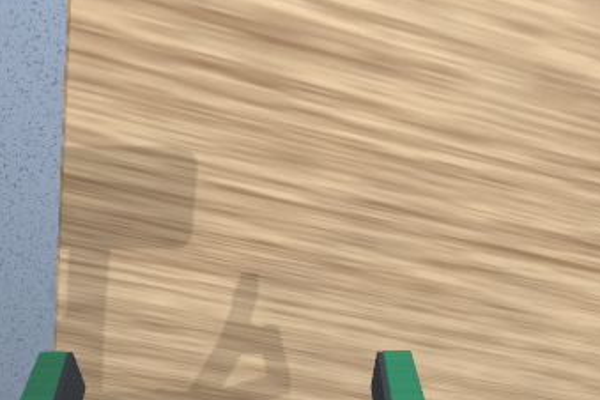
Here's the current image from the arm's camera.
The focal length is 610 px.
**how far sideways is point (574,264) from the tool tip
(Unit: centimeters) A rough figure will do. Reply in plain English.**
The lateral move that lines the hand up with point (574,264) is 15 centimeters to the right.

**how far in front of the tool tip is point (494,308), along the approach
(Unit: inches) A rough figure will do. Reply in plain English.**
Along where the gripper points, the separation between its tips and point (494,308) is 5 inches.

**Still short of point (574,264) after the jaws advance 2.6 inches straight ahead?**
Yes

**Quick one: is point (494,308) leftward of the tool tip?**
No

